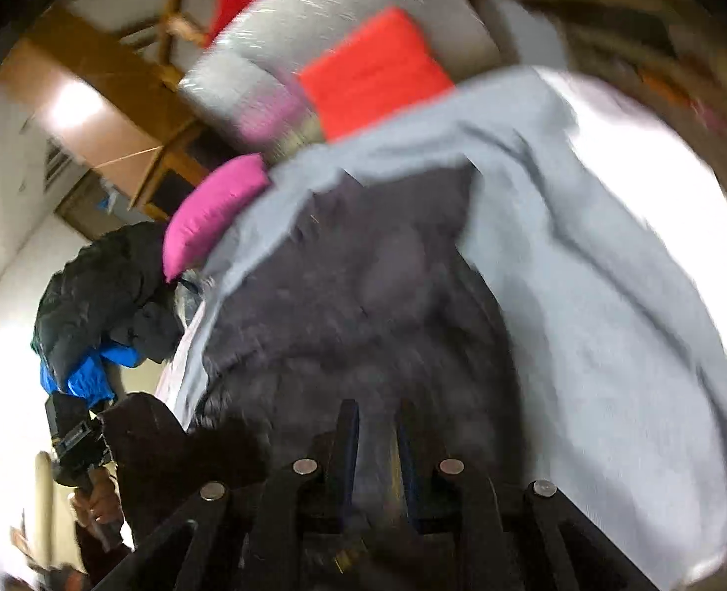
Give me the range from the camera to the point at x=504, y=180. I need it in cm. Leave out the unit. -> 32.0
Say whether the point at x=135, y=258 sits closer to the lens than the point at x=221, y=368 does. True or false? -> false
Judging from the image, how far is the point at x=504, y=180 from the point at x=135, y=258 (cm)? Leave out the unit. -> 101.7
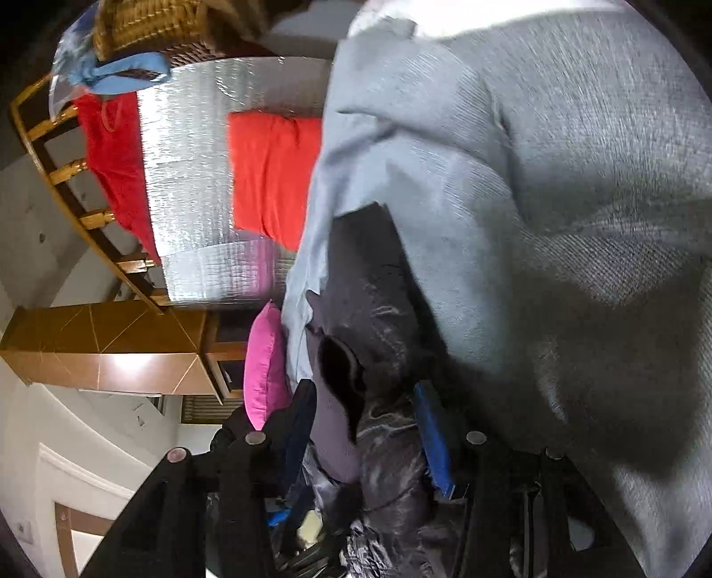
Give me the range from the camera to the point at x=322, y=488. I need it in cm. Leave out the unit. -> 14.6
Say whether the point at x=188, y=179 sits closer to the lens than the point at x=275, y=269 does. True or false? -> true
Judging from the image, how far is the point at x=188, y=179 from the point at x=265, y=194 (cm)? Leave out the unit. -> 31.1
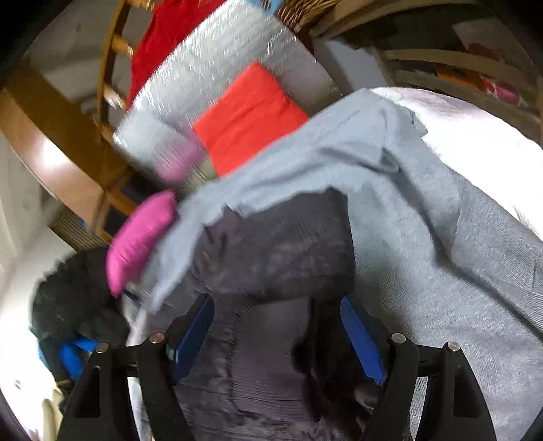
Give me the range from the camera to the point at x=429, y=304. I need it in cm. Leave out the unit. -> 13.0
Say whether the point at x=379, y=197 sits closer to the lens than the point at x=337, y=299 does. True or false? -> false
Judging from the image, how far is the point at x=379, y=197 from the point at x=136, y=264 (cm)? Leave out the unit. -> 73.8
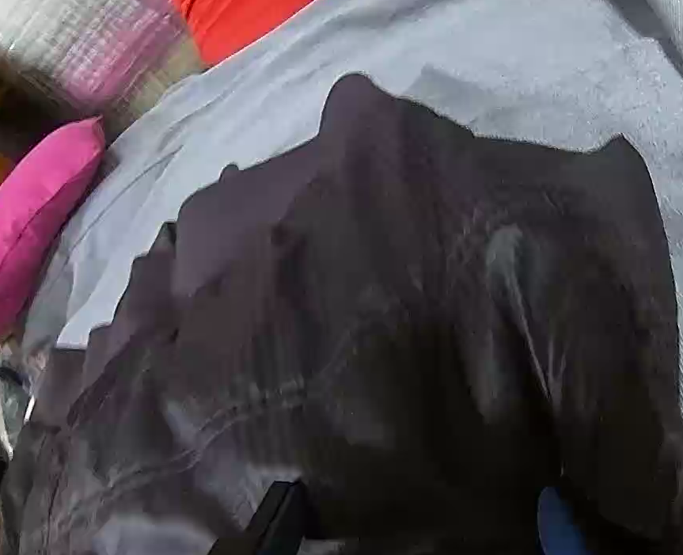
Give me the range from the camera to the point at x=228, y=362. I need it in cm. Leave out the unit. -> 15.9
Say whether the point at x=131, y=386 sits closer to the lens than the point at x=438, y=36 does. True or false? -> true
Judging from the image, how far is the point at x=620, y=491 from the point at x=131, y=386 (cm)? Leave out the unit. -> 18.7
